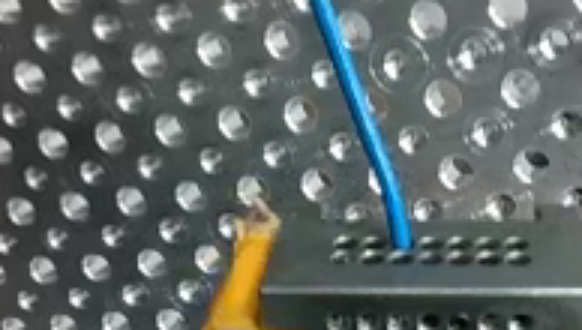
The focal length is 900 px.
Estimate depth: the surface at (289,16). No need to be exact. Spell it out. nine inches
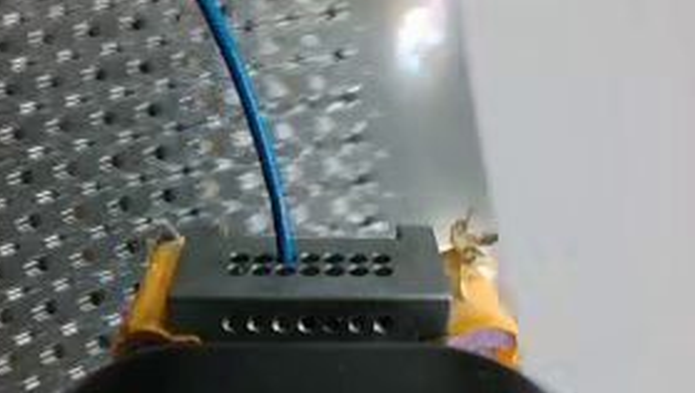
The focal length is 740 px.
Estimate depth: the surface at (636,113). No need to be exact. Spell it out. fifteen inches
